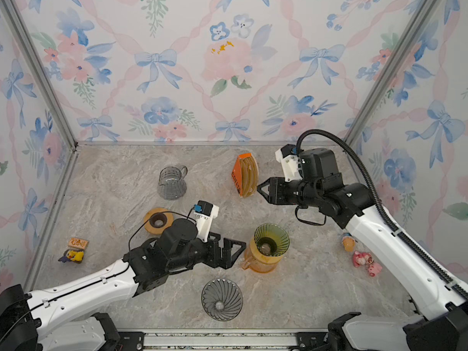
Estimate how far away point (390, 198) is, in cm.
101.8
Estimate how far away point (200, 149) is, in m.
1.23
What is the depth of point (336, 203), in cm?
53.7
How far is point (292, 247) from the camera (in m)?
0.95
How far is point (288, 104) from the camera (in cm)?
114.5
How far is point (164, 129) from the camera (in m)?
1.24
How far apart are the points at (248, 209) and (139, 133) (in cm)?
56.9
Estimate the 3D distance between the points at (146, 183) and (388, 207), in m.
0.89
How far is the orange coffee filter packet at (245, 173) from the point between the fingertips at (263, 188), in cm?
26.4
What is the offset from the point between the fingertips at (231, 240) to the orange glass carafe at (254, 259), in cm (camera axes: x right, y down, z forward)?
7.8, 7.9, 9.8
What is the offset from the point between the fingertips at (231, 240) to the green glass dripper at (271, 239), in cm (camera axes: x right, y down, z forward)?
13.0, 2.3, 10.6
